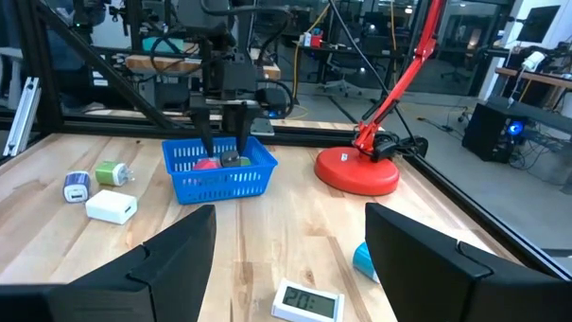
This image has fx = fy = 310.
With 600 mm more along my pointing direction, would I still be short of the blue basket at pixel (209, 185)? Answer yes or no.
No
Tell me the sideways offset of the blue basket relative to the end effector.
Left: 90 mm
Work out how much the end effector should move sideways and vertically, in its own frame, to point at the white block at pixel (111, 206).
Left: 203 mm and down: 121 mm
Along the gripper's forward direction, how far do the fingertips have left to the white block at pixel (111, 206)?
238 mm
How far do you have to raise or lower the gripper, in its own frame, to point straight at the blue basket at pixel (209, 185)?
Down: 113 mm
